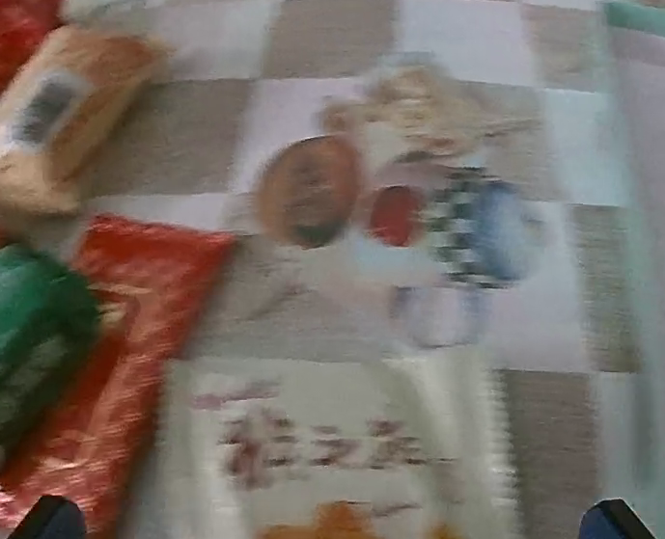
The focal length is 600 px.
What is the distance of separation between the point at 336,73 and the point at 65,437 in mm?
185

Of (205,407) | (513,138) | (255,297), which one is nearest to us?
(205,407)

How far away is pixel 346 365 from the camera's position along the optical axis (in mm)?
170

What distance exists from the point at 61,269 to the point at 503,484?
0.14 meters

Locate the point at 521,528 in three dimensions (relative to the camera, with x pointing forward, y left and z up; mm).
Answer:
(145, -52, -70)

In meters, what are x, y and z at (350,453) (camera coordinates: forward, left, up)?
(0.149, -0.005, -0.048)

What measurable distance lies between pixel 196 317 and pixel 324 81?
0.13 meters

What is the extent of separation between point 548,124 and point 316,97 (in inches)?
3.89

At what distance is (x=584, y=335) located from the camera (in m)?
0.18

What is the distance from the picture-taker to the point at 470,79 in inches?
9.94

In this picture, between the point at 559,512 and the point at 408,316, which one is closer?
the point at 559,512

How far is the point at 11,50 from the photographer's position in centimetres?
24.3

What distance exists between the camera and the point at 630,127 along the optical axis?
23.0cm

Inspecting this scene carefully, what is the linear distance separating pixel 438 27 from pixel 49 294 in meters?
0.22

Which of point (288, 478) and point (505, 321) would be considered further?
point (505, 321)

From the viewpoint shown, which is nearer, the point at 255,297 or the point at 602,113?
the point at 255,297

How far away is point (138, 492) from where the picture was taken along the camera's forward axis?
0.15 meters

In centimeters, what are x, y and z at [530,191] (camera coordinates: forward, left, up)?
(21.4, -7.4, 3.0)

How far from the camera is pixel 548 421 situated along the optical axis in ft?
0.53

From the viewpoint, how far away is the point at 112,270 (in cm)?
18.9

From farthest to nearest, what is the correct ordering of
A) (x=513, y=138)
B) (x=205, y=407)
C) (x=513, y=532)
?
(x=513, y=138), (x=205, y=407), (x=513, y=532)

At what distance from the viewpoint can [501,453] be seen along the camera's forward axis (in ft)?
0.51

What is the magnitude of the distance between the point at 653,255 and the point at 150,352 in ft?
0.57
